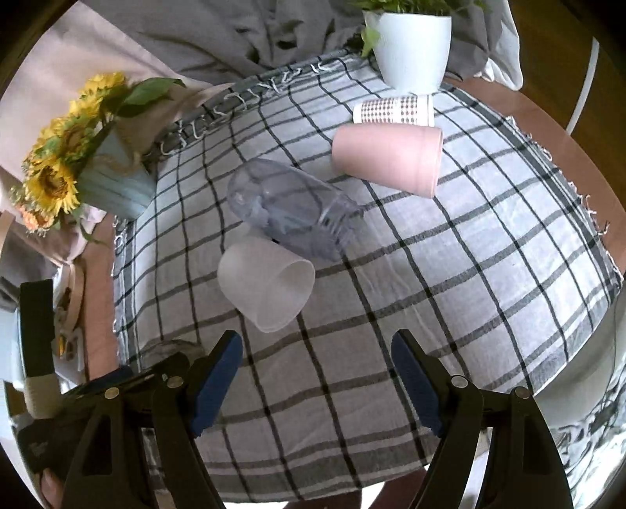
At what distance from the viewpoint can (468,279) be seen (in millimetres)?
189

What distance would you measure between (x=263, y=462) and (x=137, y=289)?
28.9 cm

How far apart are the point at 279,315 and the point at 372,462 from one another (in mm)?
156

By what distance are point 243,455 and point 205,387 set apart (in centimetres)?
18.1

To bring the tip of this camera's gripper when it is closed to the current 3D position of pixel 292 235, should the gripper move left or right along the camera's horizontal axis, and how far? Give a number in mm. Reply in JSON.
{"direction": "left", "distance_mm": 20}

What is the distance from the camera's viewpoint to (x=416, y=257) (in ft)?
0.687

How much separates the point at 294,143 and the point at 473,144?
0.249 metres

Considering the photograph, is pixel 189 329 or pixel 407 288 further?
pixel 189 329

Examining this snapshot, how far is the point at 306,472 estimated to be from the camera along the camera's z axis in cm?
16.1

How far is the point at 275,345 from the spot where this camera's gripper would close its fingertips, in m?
0.099

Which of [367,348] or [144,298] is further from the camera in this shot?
[144,298]

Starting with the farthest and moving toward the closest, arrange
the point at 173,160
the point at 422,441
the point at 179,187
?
the point at 173,160
the point at 179,187
the point at 422,441

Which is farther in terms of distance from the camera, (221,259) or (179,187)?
(179,187)

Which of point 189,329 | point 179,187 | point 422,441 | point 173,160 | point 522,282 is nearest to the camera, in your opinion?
point 422,441

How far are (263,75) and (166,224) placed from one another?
1.108 ft

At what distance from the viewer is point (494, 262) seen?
18.6 centimetres

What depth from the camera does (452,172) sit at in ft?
0.757

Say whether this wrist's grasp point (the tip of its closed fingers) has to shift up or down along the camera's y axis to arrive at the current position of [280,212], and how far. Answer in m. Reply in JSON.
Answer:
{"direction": "up", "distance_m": 0.082}

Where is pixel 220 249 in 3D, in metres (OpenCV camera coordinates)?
(-0.113, -0.023, 0.268)

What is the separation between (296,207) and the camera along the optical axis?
186mm

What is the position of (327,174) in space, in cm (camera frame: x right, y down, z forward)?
(1.3, -11.2, 26.9)

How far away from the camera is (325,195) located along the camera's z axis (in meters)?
0.186

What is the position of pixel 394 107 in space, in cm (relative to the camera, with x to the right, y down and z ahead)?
(8.7, -17.9, 21.3)

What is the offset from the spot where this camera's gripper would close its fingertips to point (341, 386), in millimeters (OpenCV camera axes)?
(20, 63, 57)

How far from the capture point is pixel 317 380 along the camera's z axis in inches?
7.60

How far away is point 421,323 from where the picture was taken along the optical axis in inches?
7.41

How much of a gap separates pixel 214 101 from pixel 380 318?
48.0 cm
